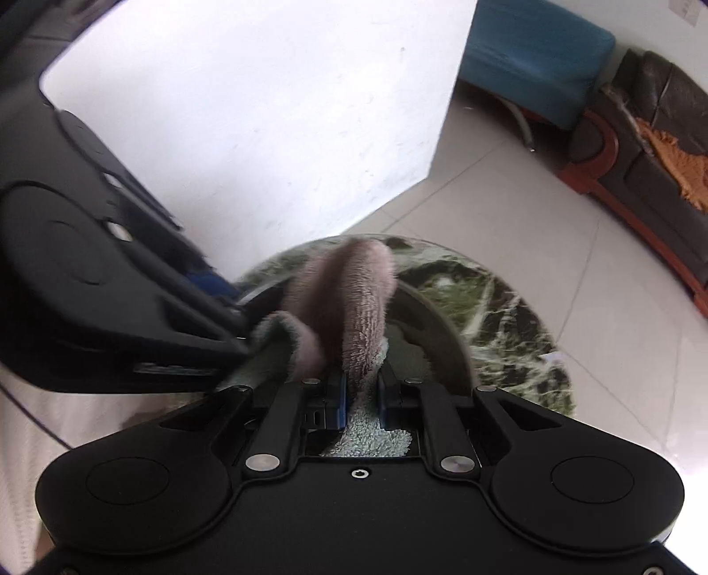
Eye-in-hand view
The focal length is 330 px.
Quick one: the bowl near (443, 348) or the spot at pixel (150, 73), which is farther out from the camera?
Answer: spot at pixel (150, 73)
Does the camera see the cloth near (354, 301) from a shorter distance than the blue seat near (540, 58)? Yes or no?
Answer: yes
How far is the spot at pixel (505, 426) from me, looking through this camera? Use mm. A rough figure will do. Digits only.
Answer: 69
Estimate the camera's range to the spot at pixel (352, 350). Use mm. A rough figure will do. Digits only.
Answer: 126
